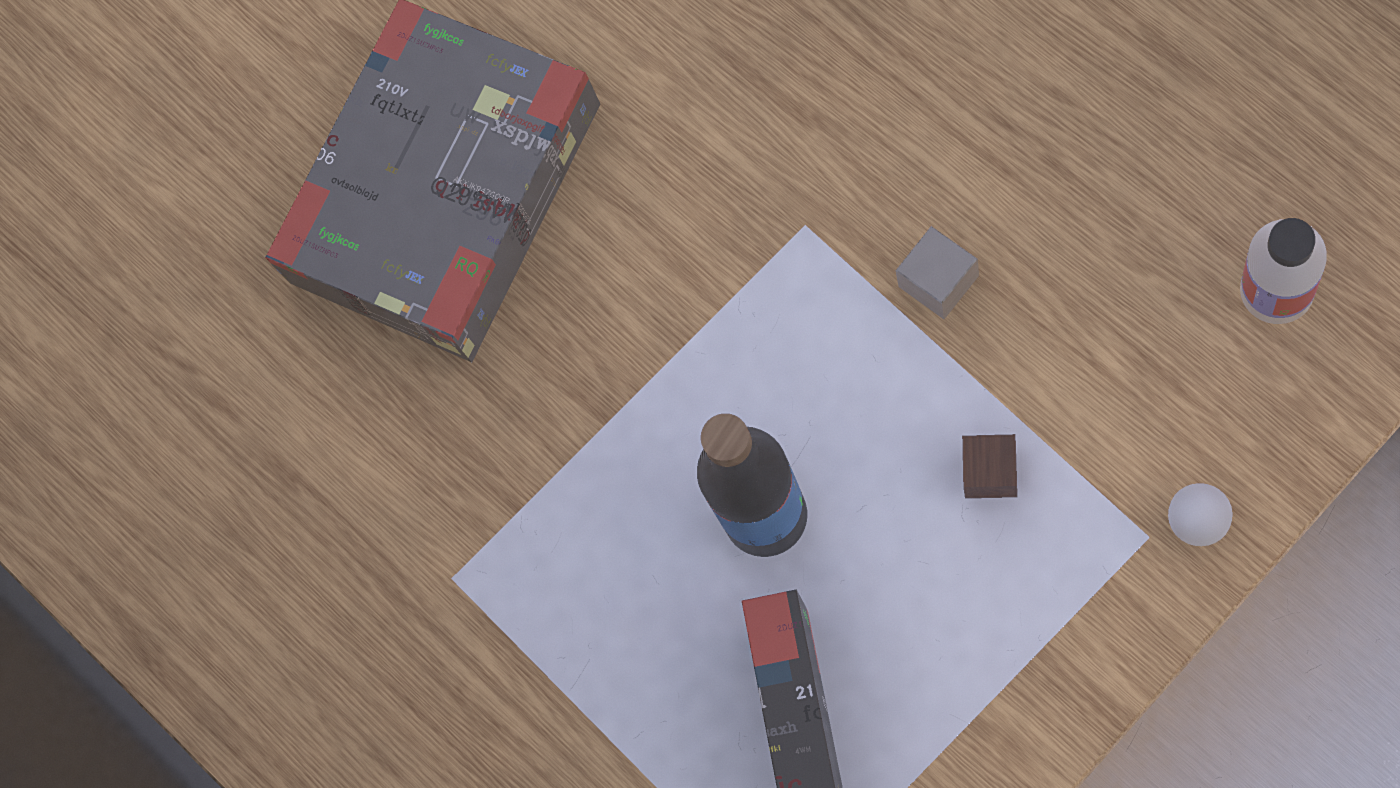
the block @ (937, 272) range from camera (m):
1.75
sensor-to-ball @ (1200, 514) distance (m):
1.68
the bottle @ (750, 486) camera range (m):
1.59
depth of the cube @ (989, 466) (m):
1.71
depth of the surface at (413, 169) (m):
1.79
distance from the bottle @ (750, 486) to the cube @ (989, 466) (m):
0.20
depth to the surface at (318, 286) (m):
1.81
